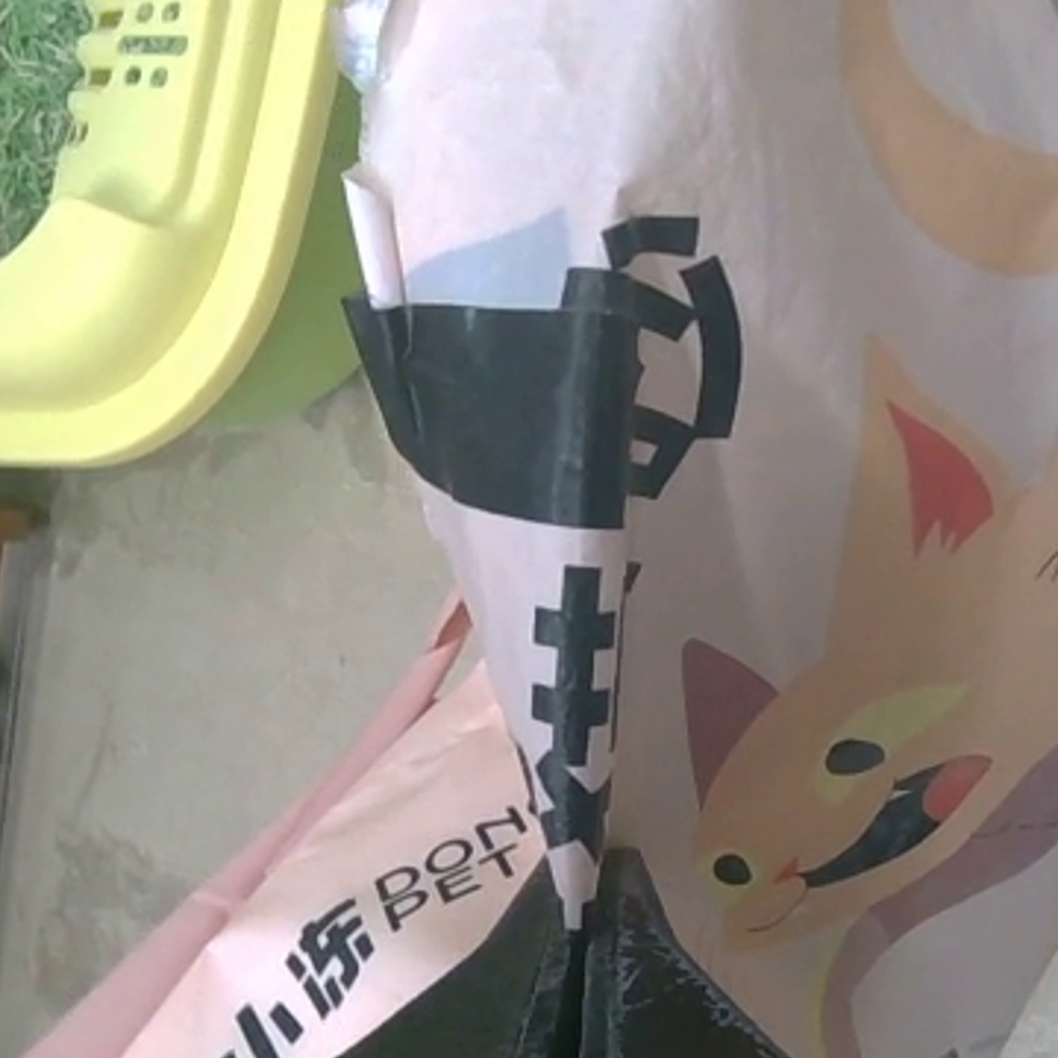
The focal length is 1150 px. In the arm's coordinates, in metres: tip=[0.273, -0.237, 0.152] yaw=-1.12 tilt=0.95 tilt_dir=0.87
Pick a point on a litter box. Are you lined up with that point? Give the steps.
Litter box: at (166, 295)
Going straight down, the gripper lands at: (898, 788)
Gap right in the picture: about -0.126 m
Gap up in the picture: about 0.105 m
Picture right, in the arm's axes = (cos(yaw), sin(yaw)) = (cos(-1.12), sin(-1.12)) = (0.436, -0.900)
Picture up, in the arm's axes = (-sin(yaw), cos(yaw)) = (0.900, 0.436)
Move = gap right * picture right + gap up * picture up = -0.126 * (0.436, -0.900) + 0.105 * (0.900, 0.436) = (0.040, 0.159) m
Target = tip + move = (0.273, -0.237) + (0.040, 0.159) = (0.313, -0.078) m
Distance to move = sqrt(0.040^2 + 0.159^2) = 0.164 m
Lined up (within 0.02 m)? 0.164 >= 0.02, so no
